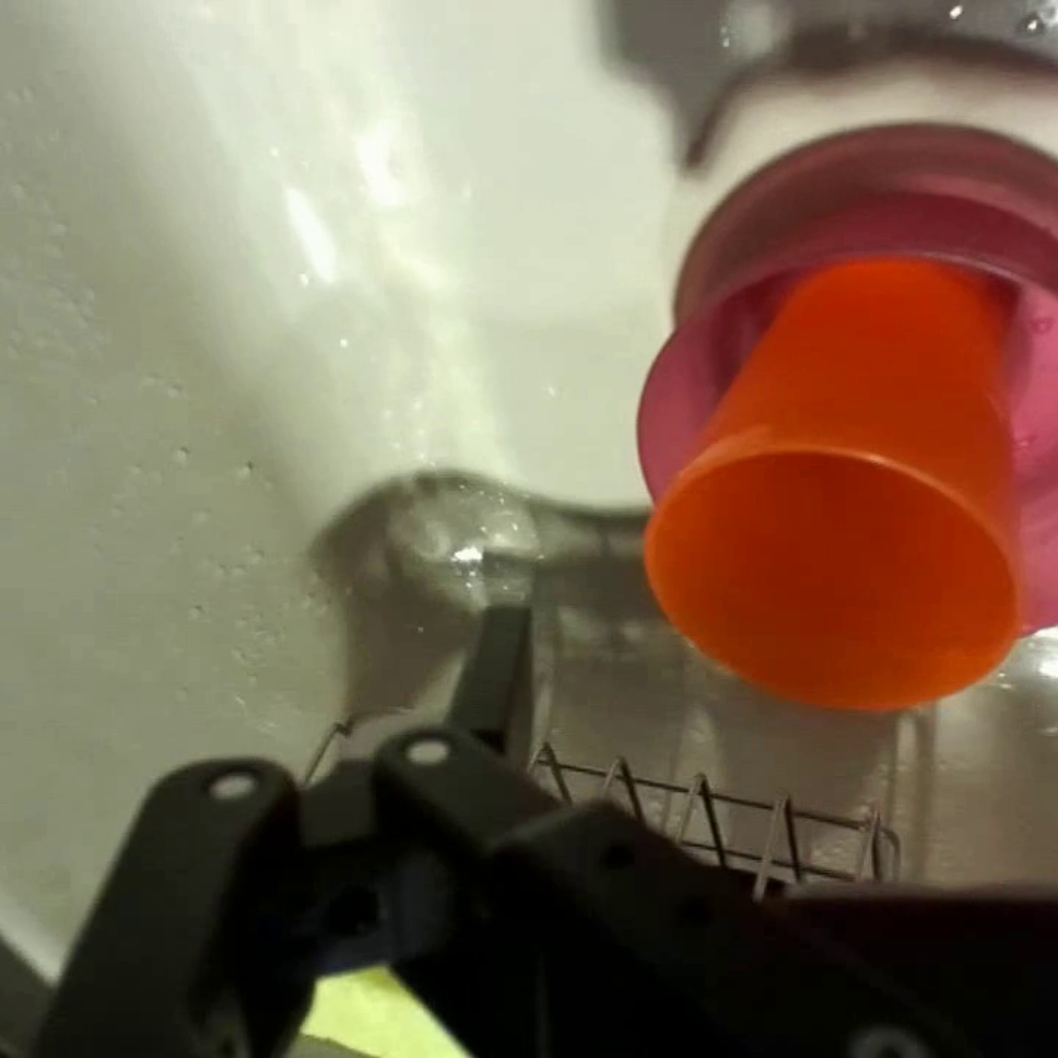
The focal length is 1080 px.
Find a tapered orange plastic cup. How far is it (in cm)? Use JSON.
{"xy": [829, 541], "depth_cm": 22.6}
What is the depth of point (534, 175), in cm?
27.1
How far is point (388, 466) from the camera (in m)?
0.354
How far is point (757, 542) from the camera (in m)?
0.229
